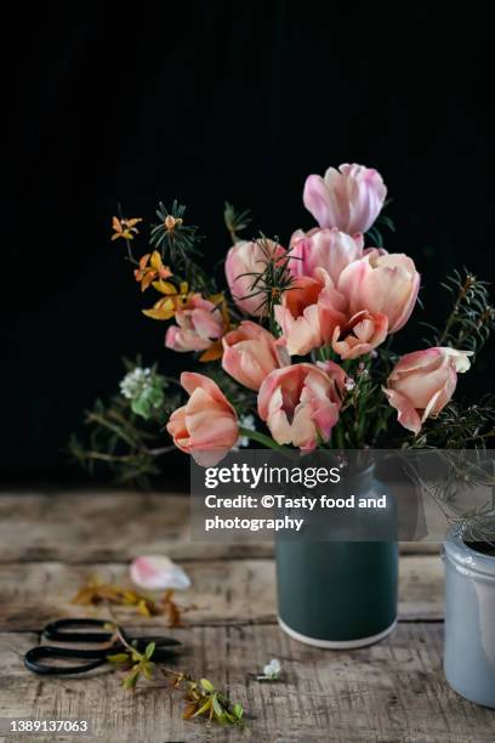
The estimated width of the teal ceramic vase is 0.3 ft.
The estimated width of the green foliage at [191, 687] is 0.1 ft.
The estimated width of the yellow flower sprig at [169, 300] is 0.1 ft.
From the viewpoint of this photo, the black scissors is 4.3 ft away.
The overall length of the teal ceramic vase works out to 0.5 ft.
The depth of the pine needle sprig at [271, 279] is 3.8 ft.
